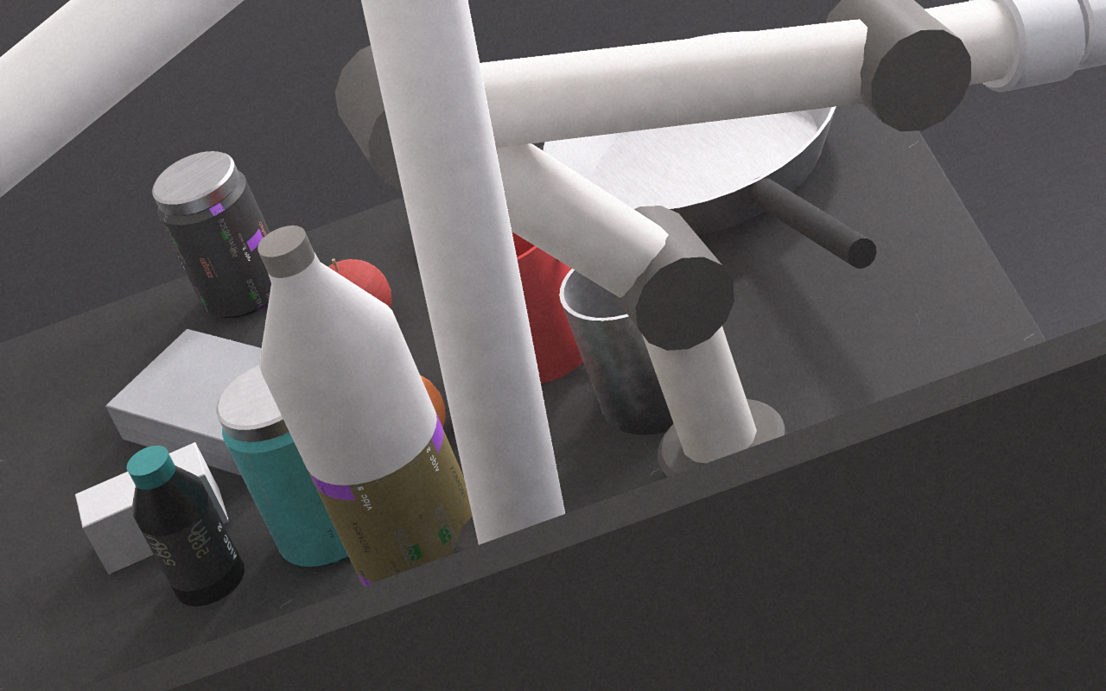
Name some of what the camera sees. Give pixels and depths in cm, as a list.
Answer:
- bottle [359, 414]: 150.9 cm

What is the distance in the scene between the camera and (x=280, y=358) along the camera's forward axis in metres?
1.501

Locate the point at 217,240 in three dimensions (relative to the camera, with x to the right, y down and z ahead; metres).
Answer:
(-0.263, -0.082, 1.966)

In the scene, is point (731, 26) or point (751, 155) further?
point (731, 26)

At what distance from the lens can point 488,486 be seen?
1.432 meters

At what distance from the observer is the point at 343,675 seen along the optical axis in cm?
100.9

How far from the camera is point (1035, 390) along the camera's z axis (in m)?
0.990

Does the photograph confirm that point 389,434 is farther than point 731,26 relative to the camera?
No

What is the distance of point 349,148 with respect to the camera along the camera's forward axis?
3.986 metres

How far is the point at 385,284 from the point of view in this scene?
1925mm

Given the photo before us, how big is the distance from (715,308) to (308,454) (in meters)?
0.268

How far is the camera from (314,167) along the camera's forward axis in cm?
397.0

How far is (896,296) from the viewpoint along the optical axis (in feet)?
5.845

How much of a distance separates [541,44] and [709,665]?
10.118 feet

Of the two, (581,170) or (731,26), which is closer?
(581,170)

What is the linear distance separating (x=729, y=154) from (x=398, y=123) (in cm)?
70.8

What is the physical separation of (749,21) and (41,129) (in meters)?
2.770

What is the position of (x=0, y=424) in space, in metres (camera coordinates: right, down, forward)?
(-0.440, 0.063, 2.000)
